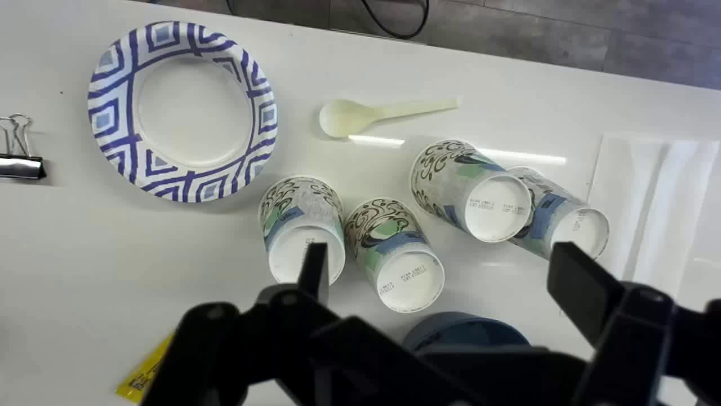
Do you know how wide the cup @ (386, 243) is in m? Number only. 0.060
